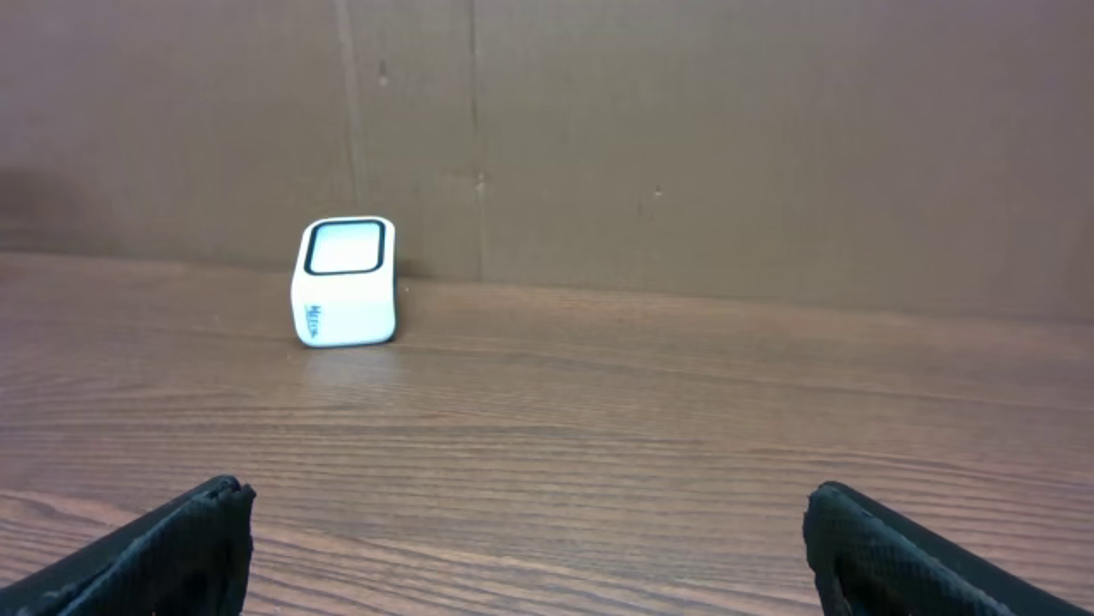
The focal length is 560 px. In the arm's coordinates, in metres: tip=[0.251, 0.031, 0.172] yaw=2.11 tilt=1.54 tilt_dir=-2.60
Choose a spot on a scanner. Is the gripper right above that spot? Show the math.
Scanner: pixel (347, 281)
Where the gripper would land: below the image
Error right in the image ≈ -0.178 m
Error up in the image ≈ 0.391 m
Image right, in the arm's axes = (cos(yaw), sin(yaw)) = (cos(2.11), sin(2.11)) = (-0.513, 0.858)
Image up, in the arm's axes = (-sin(yaw), cos(yaw)) = (-0.858, -0.513)
Move = error right * image right + error up * image up = -0.178 * (-0.513, 0.858) + 0.391 * (-0.858, -0.513) = (-0.244, -0.353) m
Goal = tip + move = (0.251, 0.031) + (-0.244, -0.353) = (0.007, -0.322) m
Length of the move = sqrt((-0.244)^2 + (-0.353)^2) = 0.429 m
Lined up (within 0.02 m)? 0.429 >= 0.02, so no
